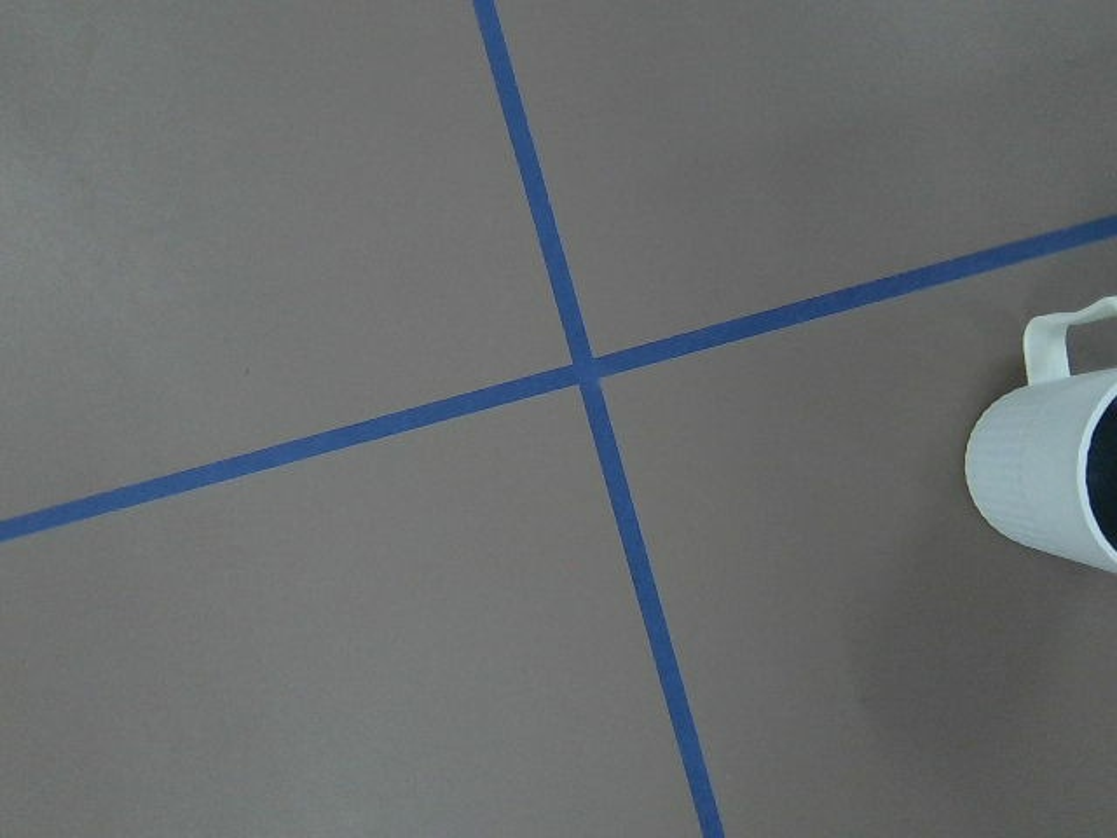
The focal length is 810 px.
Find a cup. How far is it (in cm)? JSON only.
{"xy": [1041, 453], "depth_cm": 32.4}
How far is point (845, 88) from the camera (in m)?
0.382
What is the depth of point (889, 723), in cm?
37.8
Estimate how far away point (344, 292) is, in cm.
39.2
